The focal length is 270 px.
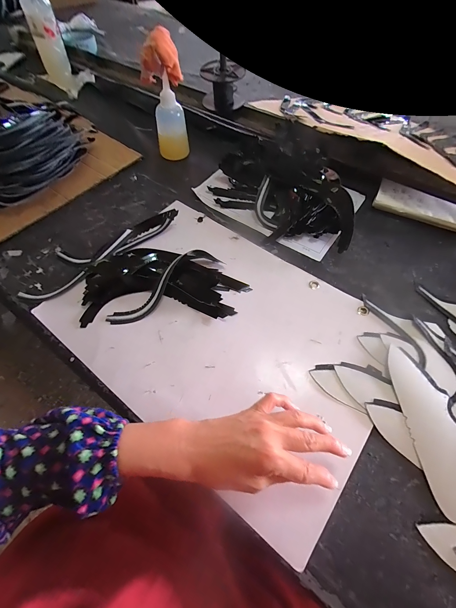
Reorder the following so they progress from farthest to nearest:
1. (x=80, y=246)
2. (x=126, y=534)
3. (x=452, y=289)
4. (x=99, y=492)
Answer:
(x=80, y=246)
(x=452, y=289)
(x=126, y=534)
(x=99, y=492)

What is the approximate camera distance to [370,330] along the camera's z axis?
0.39 m

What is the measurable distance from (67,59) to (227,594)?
49.43 inches

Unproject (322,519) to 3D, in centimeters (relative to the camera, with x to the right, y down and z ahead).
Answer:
(9.6, 22.0, 27.8)

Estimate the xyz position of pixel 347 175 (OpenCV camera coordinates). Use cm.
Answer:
(24.1, -25.9, 55.0)

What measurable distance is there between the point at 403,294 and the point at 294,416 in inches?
11.06

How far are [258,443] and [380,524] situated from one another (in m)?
0.17

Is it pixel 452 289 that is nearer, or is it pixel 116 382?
pixel 116 382

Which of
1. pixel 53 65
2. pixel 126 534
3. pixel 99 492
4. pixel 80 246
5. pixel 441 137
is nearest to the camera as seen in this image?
pixel 99 492

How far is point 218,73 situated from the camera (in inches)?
21.95

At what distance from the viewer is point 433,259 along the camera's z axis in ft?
1.51

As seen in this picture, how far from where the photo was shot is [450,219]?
485mm

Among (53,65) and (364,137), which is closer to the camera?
(364,137)

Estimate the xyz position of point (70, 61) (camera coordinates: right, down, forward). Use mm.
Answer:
(-463, -714, 805)

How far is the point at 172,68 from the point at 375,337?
1.838 ft

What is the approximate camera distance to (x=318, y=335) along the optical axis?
1.254ft

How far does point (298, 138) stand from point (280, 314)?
38.3cm

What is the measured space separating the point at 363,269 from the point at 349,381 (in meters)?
0.20

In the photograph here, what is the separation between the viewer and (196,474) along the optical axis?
23.8cm

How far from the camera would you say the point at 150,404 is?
0.34m

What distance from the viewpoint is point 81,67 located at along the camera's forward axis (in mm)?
796

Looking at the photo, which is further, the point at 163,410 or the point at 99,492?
the point at 163,410

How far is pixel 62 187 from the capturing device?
54.7cm
